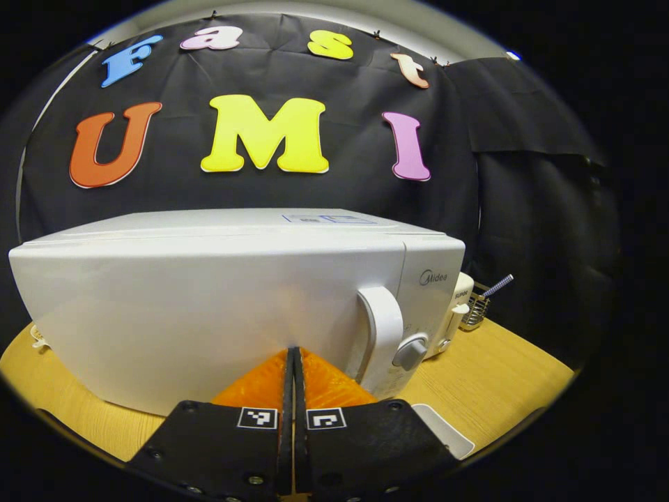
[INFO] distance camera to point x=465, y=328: 38.6 centimeters
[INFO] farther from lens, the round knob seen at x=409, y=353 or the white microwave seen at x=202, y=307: the round knob
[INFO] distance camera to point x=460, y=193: 73.0 centimeters
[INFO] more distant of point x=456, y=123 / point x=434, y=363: point x=456, y=123
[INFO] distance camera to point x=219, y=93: 40.3 centimeters
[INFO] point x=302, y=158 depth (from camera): 54.1 centimeters
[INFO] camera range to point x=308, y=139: 53.9 centimeters
